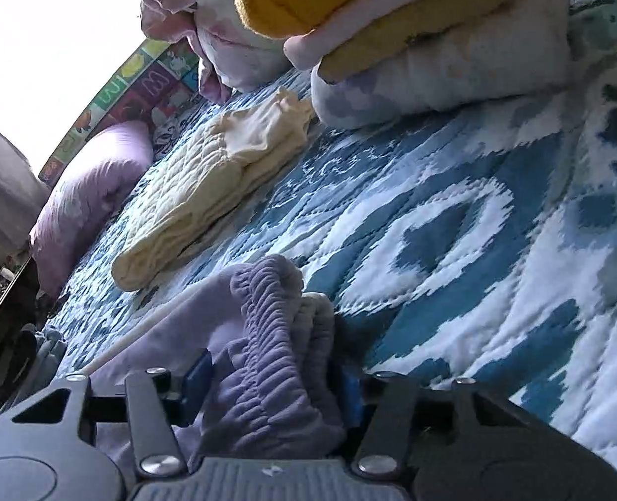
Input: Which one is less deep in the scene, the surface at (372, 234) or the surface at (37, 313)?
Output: surface at (372, 234)
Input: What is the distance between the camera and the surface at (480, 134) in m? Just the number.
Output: 0.185
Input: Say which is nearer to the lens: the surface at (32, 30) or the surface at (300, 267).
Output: surface at (300, 267)
